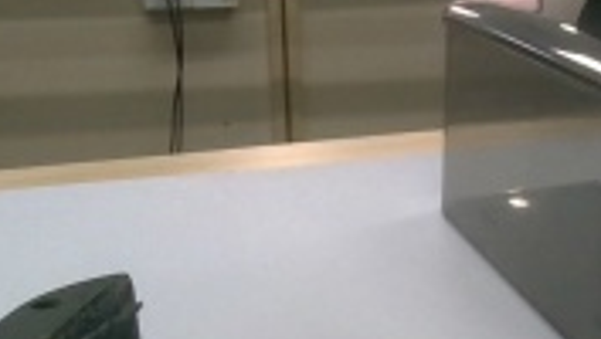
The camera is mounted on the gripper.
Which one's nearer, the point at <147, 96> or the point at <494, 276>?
the point at <494, 276>
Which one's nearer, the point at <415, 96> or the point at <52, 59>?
the point at <52, 59>
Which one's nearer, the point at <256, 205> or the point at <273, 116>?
the point at <256, 205>
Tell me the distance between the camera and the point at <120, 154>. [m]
approx. 1.53 metres
